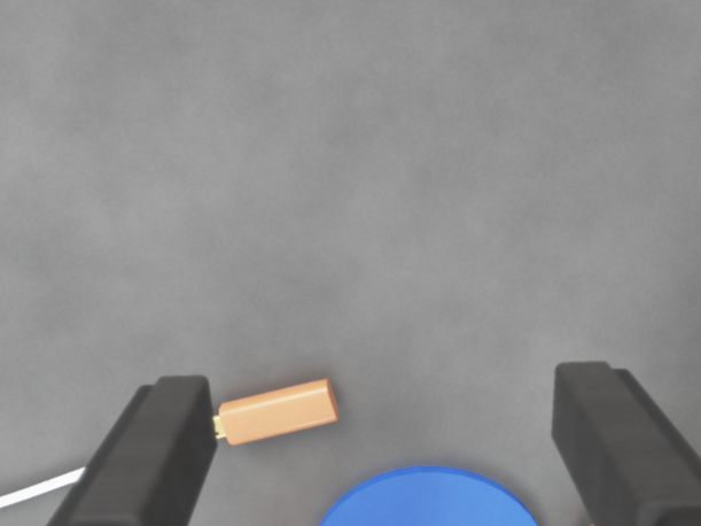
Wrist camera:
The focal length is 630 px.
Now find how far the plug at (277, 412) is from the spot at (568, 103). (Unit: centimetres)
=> A string stretched from the spot at (568, 103) to the plug at (277, 412) would measure 13.1 centimeters.
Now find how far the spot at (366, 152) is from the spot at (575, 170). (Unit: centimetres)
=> A string stretched from the spot at (575, 170) to the spot at (366, 152) would measure 6.3 centimeters.
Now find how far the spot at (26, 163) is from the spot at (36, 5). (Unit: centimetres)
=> A string stretched from the spot at (36, 5) to the spot at (26, 163) would measure 4.6 centimeters.
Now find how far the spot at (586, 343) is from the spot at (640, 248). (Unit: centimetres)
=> A string stretched from the spot at (640, 248) to the spot at (586, 343) would measure 3.5 centimeters.
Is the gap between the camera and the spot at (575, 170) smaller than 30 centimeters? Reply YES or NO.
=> YES
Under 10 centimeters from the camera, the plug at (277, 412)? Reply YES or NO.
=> NO
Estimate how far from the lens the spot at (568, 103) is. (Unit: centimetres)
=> In camera coordinates, the spot at (568, 103) has a depth of 18.2 centimeters.
